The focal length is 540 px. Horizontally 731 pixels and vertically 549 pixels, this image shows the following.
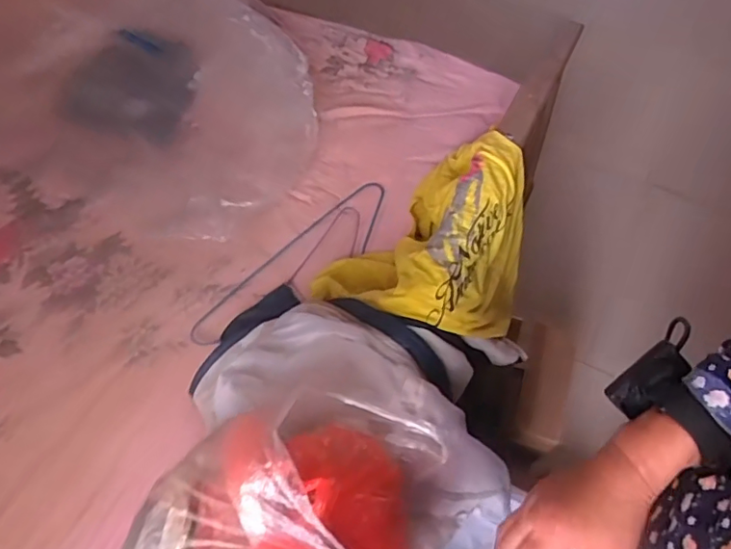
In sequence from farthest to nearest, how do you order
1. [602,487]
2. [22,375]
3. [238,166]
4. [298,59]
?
[298,59] → [238,166] → [22,375] → [602,487]

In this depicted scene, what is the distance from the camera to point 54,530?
79.5 cm

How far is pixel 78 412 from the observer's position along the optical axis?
872 millimetres

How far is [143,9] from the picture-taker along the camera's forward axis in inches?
47.44

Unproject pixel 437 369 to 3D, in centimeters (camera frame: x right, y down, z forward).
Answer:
(9.1, 11.5, 66.5)

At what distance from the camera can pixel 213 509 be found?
0.470 m

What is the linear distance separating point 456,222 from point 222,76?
2.110 feet

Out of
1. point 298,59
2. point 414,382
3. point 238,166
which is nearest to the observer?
point 414,382

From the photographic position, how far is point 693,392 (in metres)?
0.398

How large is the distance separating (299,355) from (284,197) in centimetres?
42.0

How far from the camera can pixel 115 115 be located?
3.594 ft

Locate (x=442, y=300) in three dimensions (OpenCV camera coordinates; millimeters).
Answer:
(101, 33, 685)

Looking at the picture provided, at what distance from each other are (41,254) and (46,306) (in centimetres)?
10.6

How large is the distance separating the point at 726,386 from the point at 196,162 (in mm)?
913

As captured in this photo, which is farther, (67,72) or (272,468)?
(67,72)

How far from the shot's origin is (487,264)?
0.761 metres

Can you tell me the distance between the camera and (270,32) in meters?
1.162

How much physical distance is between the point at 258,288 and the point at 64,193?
452 millimetres

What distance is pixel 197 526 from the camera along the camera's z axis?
467mm

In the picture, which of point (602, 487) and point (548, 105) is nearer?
point (602, 487)

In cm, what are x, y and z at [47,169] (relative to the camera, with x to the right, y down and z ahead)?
(-60.0, -20.6, 109.4)

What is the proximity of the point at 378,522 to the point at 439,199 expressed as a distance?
525 mm

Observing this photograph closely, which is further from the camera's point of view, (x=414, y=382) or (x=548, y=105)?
(x=548, y=105)
